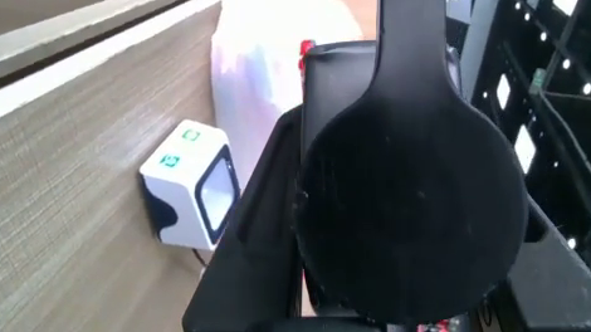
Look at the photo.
Q1. closest to cam between the spot at pixel column 230, row 112 and the spot at pixel column 115, row 262?
A1. The spot at pixel column 115, row 262.

Q2. quick q: the spot at pixel column 122, row 313 under 60 cm from the cam? Reply YES or NO.
A2. YES.

Q3. What is the depth value of the spot at pixel column 77, row 160?
A3. 33.5 cm.

Q4. In the actual world, the spot at pixel column 37, row 277 is how far from the spot at pixel column 77, row 160?
A4. 8.9 cm.

Q5. Say the depth of the spot at pixel column 98, row 137.
A5. 35.2 cm.

Q6. How far from the camera would you say the spot at pixel column 37, row 277 is?
A6. 32.3 cm.

Q7. How far back from the lens is the spot at pixel column 24, row 142?
A7. 28.4 cm.

